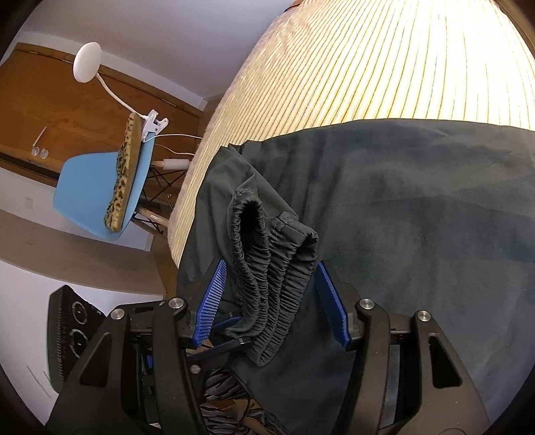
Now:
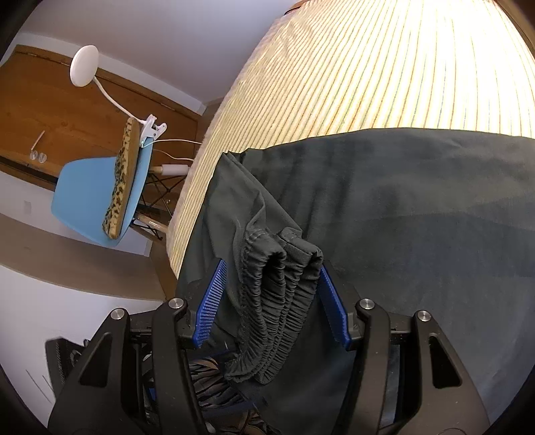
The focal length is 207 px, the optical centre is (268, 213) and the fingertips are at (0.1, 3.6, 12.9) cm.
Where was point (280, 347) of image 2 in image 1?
[277, 328]
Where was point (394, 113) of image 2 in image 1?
[384, 105]
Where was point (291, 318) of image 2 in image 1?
[288, 299]
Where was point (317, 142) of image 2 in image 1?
[311, 133]
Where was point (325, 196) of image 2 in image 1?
[318, 183]
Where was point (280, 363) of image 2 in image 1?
[277, 345]
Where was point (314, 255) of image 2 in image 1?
[309, 236]
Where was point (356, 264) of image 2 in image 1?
[349, 246]
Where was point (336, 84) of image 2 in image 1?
[331, 79]
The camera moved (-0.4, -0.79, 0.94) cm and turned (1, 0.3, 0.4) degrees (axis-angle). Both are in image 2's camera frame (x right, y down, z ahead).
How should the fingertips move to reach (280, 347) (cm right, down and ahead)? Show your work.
Match in image 1: (277, 328)
Lens distortion: too large to triangulate
Estimated depth ≈ 12.8 cm
Right of the camera ≈ 0.9 cm
Down from the camera ≈ 9.7 cm
From the fingertips = (right, down, depth) − fingertips = (0.9, 9.7, 12.8) − (0.1, 3.6, 12.9) = (0.8, 6.1, -0.1) cm
Is that point where the fingertips would close? no
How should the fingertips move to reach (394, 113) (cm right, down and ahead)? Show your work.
Match in image 1: (384, 105)
Lens distortion: too large to triangulate
Estimated depth ≈ 11.9 cm
Right of the camera ≈ 9.4 cm
Down from the camera ≈ -7.5 cm
From the fingertips = (right, down, depth) − fingertips = (9.4, -7.5, 11.9) − (0.1, 3.6, 12.9) = (9.3, -11.1, -1.0) cm
Is that point where the fingertips would close? no
